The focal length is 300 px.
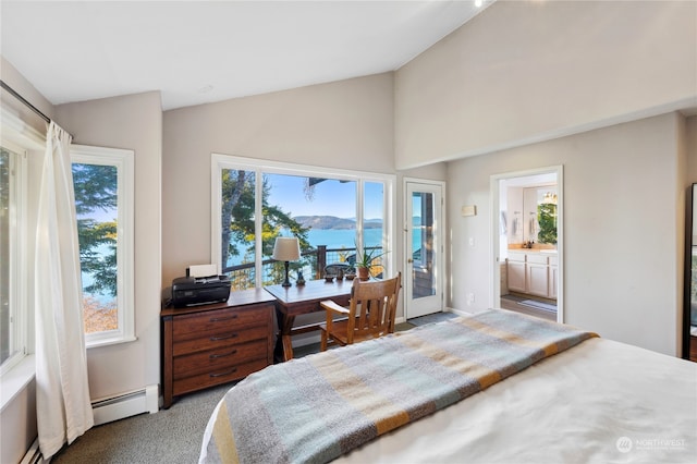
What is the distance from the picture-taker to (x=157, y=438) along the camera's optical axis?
194 centimetres

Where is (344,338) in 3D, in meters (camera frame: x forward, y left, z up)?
(2.40, 0.03, -0.86)

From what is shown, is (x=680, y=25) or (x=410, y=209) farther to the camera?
(x=410, y=209)

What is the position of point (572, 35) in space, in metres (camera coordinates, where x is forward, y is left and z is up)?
(2.35, -1.78, 1.56)

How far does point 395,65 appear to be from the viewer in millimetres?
3854

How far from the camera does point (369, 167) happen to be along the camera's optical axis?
12.5ft

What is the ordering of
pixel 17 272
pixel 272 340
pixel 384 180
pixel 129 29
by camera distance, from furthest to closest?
pixel 384 180 → pixel 272 340 → pixel 17 272 → pixel 129 29

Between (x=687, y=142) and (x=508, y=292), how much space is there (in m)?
3.65

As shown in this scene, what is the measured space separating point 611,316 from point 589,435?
2.77 meters

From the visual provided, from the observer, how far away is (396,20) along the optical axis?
254 centimetres

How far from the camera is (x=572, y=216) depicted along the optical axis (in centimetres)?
322

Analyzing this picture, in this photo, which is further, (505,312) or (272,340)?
(272,340)

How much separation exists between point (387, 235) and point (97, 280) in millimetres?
3052

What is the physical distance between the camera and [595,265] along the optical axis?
304 cm

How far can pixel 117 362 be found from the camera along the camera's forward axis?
2135mm

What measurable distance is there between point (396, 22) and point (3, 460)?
3.82 meters

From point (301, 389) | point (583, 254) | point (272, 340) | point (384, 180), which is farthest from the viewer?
point (384, 180)

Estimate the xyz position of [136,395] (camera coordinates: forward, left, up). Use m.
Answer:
(2.17, 1.56, -1.21)

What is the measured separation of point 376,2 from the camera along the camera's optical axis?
2121mm

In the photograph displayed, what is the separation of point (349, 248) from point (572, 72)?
2.76 metres

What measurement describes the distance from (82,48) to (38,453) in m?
2.28

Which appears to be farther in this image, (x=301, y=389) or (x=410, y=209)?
(x=410, y=209)

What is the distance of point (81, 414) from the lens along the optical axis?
1.87m
